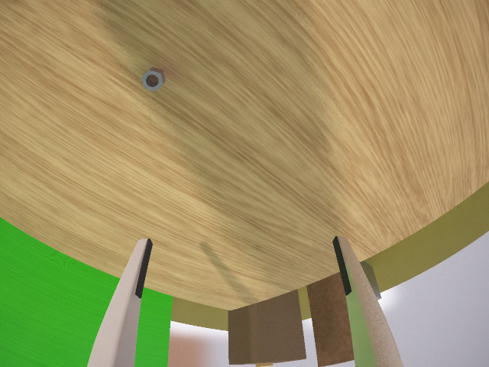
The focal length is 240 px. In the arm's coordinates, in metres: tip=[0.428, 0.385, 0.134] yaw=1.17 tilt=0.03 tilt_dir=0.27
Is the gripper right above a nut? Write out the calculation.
Nut: pixel (150, 83)
Going straight down, the gripper lands at: (240, 189)
Error right in the picture ≈ -0.041 m
Error up in the picture ≈ 0.076 m
Picture right, in the arm's axes = (cos(yaw), sin(yaw)) = (cos(1.17), sin(1.17)) = (0.390, 0.921)
Picture up, in the arm's axes = (-sin(yaw), cos(yaw)) = (-0.921, 0.390)
Move = error right · picture right + error up · picture up = -0.041 · (0.390, 0.921) + 0.076 · (-0.921, 0.390) = (-0.086, -0.008) m
Target = tip + move = (0.428, 0.385) + (-0.086, -0.008) = (0.342, 0.377) m
Length of the move = √((-0.086)² + (-0.008)²) = 0.086 m
Lined up (within 0.02 m)? 0.086 ≥ 0.02, so no
